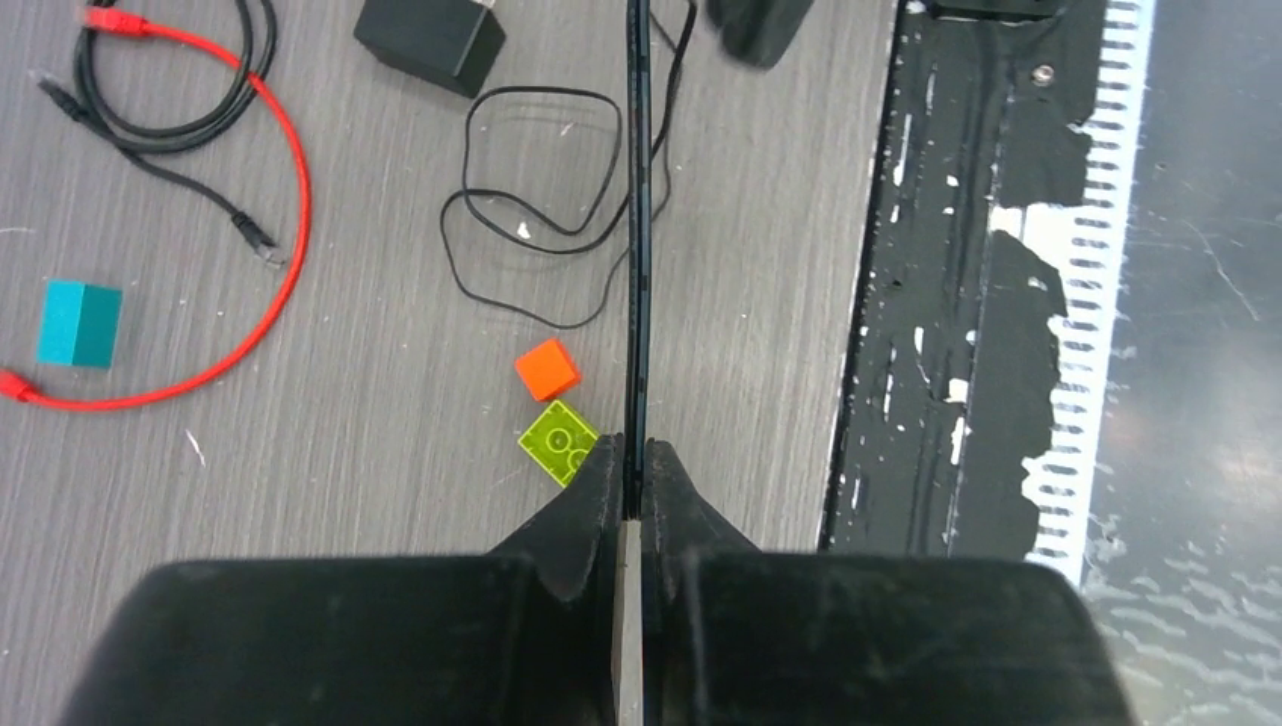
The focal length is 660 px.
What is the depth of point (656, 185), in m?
0.37
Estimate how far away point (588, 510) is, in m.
0.10
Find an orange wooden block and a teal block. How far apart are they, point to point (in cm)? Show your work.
Orange wooden block: at (545, 366), depth ≈ 34.9 cm
Teal block: at (82, 306), depth ≈ 38.2 cm
Offset in the image plane ≈ 28.2 cm
Depth offset = 38.2 - 34.9 = 3.3 cm
Straight-line distance = √(offset in the image plane² + depth offset²) = √(28.2² + 3.3²) = 28.4 cm
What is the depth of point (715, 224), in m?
0.37
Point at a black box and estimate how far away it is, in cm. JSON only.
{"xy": [439, 38], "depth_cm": 36.0}
